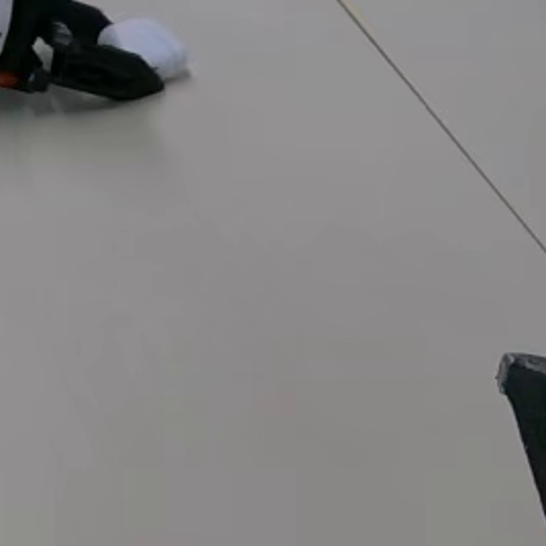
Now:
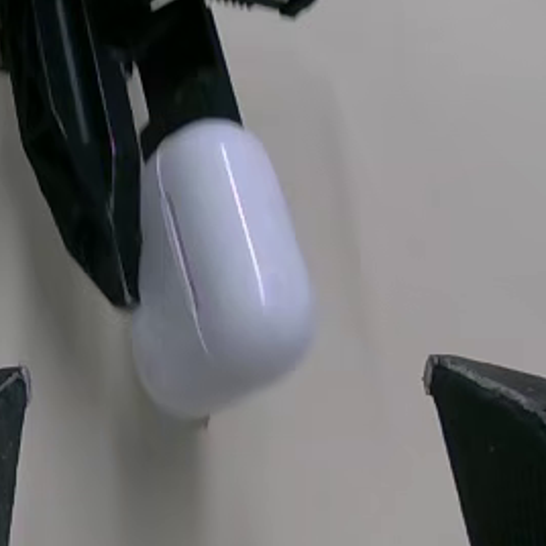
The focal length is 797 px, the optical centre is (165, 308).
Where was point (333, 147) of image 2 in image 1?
[223, 302]
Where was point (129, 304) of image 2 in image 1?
moved
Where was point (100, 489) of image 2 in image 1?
out of view
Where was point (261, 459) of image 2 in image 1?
out of view
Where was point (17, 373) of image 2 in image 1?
on the gripper
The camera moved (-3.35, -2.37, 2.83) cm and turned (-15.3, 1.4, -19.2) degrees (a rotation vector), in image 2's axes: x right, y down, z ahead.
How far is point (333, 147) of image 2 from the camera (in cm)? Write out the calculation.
Same point in image 1: (223, 302)
Lens distortion: small
Without the rotation = (223, 302) rotated by (15.3, -1.4, 19.2) degrees = (240, 105)
Shift in x = 240 − 333 = -93 px
Pixels from centre = 240 − 165 = 75 px
Depth = (focal length × move right − pixels from centre × move ahead) / shift = (797 × (-3.35) − 75 × 2.83) / (-93) = (-2669.95 − 212.25) / (-93) = -2882.2 / (-93) = 31.0 cm
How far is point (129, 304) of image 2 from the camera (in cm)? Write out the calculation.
Same point in image 1: it moved, so can't triangulate
Estimated depth ≈ 15.7 cm
